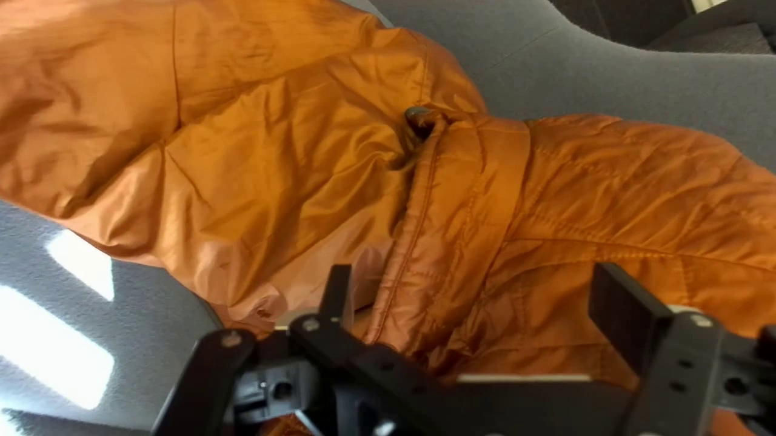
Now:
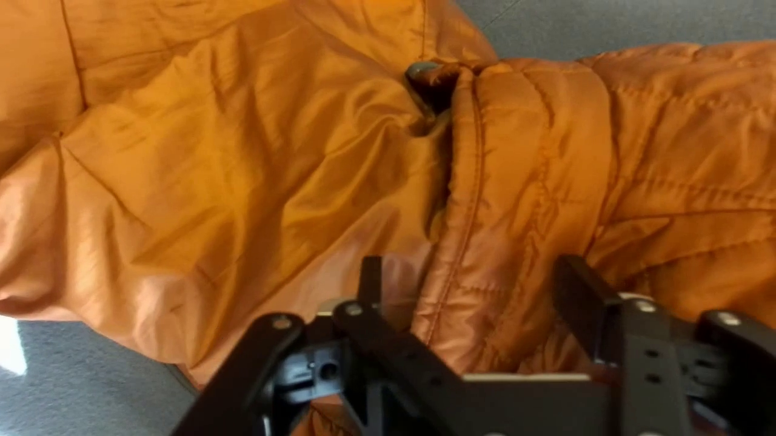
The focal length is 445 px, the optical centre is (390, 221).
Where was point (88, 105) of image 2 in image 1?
[182, 123]
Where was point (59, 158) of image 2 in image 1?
[162, 157]
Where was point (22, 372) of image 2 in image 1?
[110, 299]
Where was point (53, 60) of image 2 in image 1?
[164, 94]
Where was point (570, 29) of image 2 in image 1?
[553, 80]
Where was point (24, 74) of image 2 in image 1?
[146, 102]
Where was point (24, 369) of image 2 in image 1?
[112, 297]
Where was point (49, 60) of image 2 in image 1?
[161, 94]
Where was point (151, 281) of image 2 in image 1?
[210, 245]
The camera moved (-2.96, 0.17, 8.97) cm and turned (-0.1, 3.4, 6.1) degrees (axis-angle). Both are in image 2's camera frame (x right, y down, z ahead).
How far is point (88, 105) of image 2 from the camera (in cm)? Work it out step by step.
Match in image 1: (182, 123)
Lens distortion: small
Without the rotation = (182, 123) rotated by (0.1, -3.4, -6.1) degrees = (139, 144)
Disparity in x = 139 − 88 = 51 px
Pixels from centre = 139 − 390 = -251 px
Depth = (focal length × move right − pixels from centre × move ahead) ÷ disparity = (445 × (-2.96) − (-251) × 8.97) ÷ 51 = (-1317.2 − (-2251.47)) ÷ 51 = 934.27 ÷ 51 = 18.3 cm
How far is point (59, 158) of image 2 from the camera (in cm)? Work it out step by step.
Match in image 1: (162, 157)
Lens distortion: small
Without the rotation = (162, 157) rotated by (0.1, -3.4, -6.1) degrees = (122, 181)
Disparity in x = 122 − 59 = 63 px
Pixels from centre = 122 − 390 = -268 px
Depth = (focal length × move right − pixels from centre × move ahead) ÷ disparity = (445 × (-2.96) − (-268) × 8.97) ÷ 63 = (-1317.2 − (-2403.96)) ÷ 63 = 1086.76 ÷ 63 = 17.3 cm
